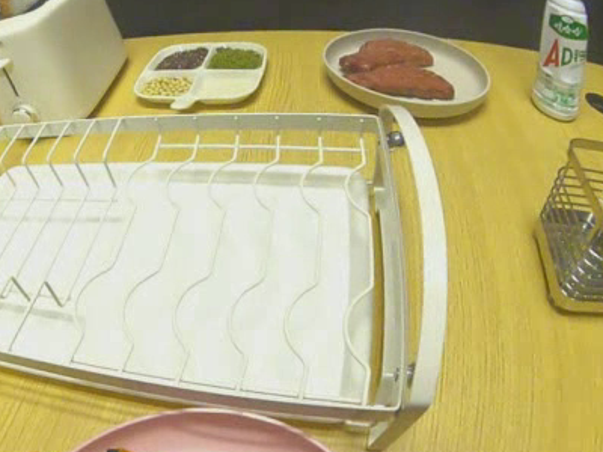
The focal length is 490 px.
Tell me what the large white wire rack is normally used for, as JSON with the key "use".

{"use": "holding washed dishes while they drain and dry"}

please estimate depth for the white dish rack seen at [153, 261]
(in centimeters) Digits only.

36.8

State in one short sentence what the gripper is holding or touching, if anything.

No gripper fingers are clearly visible, and nothing appears to be held.

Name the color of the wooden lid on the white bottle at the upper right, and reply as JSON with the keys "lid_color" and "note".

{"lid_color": "green", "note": "The bottle's lid does not look wooden; it is a green cap."}

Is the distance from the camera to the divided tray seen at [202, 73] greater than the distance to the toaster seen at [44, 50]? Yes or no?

yes

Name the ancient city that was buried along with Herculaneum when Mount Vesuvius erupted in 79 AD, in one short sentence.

Pompeii was buried along with Herculaneum in that eruption.

